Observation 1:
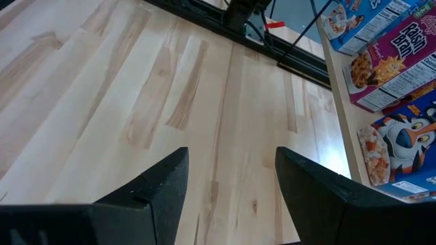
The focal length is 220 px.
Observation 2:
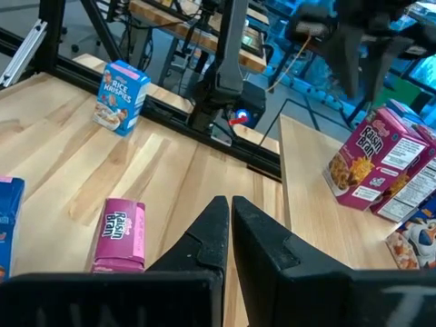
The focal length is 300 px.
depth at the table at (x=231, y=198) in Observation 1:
322 mm.
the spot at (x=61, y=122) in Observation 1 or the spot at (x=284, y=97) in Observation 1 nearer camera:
The spot at (x=61, y=122) in Observation 1.
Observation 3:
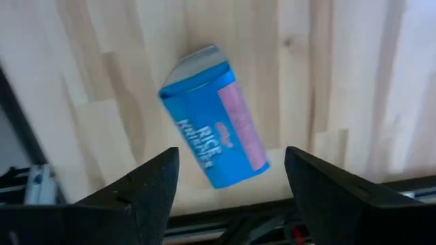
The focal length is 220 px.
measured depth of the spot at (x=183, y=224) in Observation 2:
463 mm.
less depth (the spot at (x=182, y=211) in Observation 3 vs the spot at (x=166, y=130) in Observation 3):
The spot at (x=166, y=130) in Observation 3.
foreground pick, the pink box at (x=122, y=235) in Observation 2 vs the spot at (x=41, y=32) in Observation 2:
The pink box at (x=122, y=235) in Observation 2.
